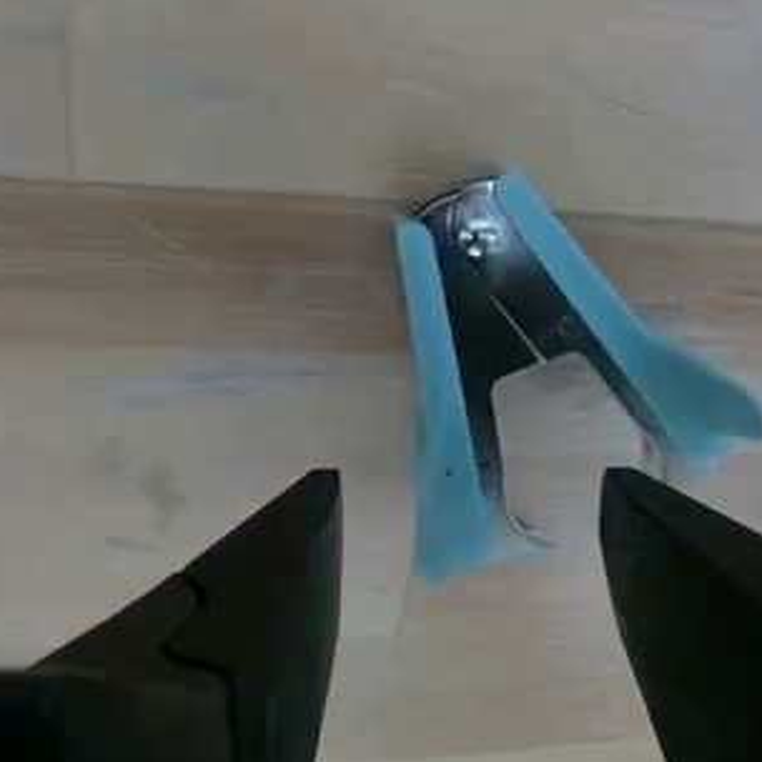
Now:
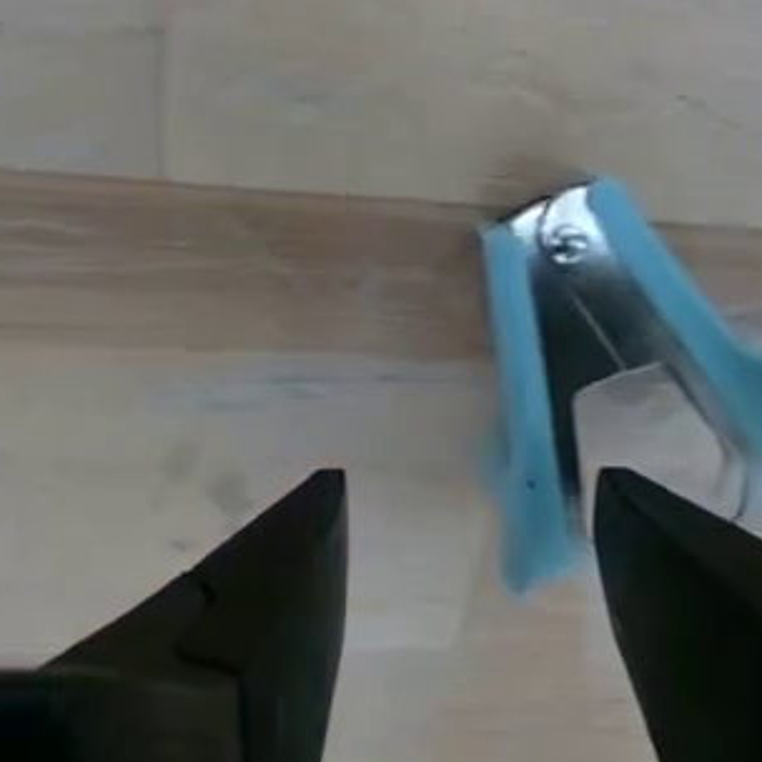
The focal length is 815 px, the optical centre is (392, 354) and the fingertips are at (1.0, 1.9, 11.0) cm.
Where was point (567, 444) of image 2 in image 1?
[486, 434]
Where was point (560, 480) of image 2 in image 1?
[477, 468]
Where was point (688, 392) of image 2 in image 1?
[607, 381]
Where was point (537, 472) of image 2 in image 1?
[454, 461]
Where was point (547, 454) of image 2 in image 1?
[464, 444]
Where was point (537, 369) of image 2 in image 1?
[451, 361]
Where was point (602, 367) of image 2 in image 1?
[518, 357]
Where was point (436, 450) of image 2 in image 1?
[363, 442]
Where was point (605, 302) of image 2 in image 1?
[517, 293]
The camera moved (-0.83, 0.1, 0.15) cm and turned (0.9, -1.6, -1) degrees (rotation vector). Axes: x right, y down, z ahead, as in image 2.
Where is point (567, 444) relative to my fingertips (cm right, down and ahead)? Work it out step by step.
Same point in image 1: (486, 434)
Lens distortion: small
Without the rotation = (486, 434) rotated by (-0.9, 1.6, 1) degrees = (508, 449)
Parallax in x = 508 − 567 = -59 px
Pixels from centre = 508 − 392 = 116 px
Depth = (focal length × move right − pixels from centre × move ahead) ÷ parallax = (815 × (-0.83) − 116 × 0.15) ÷ (-59) = (-676.45 − 17.4) ÷ (-59) = -693.85 ÷ (-59) = 11.8 cm
Right of the camera = (x − centre x) × depth ÷ focal length = (567 − 392) × 11.8 ÷ 815 = 2.5 cm
Down from the camera = (y − centre y) × depth ÷ focal length = (444 − 354) × 11.8 ÷ 815 = 1.3 cm
From the fingertips = (right, down, depth) − fingertips = (2.5, 1.3, 11.8) − (1.0, 1.9, 11.0) = (1.5, -0.6, 0.8) cm
Between the fingers? maybe
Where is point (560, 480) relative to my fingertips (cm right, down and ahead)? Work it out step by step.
Same point in image 1: (477, 468)
Lens distortion: small
Without the rotation = (477, 468) rotated by (-0.9, 1.6, 1) degrees = (498, 483)
Parallax in x = 498 − 560 = -62 px
Pixels from centre = 498 − 392 = 106 px
Depth = (focal length × move right − pixels from centre × move ahead) ÷ parallax = (815 × (-0.83) − 106 × 0.15) ÷ (-62) = (-676.45 − 15.9) ÷ (-62) = -692.35 ÷ (-62) = 11.2 cm
Right of the camera = (x − centre x) × depth ÷ focal length = (560 − 392) × 11.2 ÷ 815 = 2.3 cm
Down from the camera = (y − centre y) × depth ÷ focal length = (480 − 354) × 11.2 ÷ 815 = 1.7 cm
From the fingertips = (right, down, depth) − fingertips = (2.3, 1.7, 11.2) − (1.0, 1.9, 11.0) = (1.3, -0.2, 0.2) cm
Between the fingers? yes
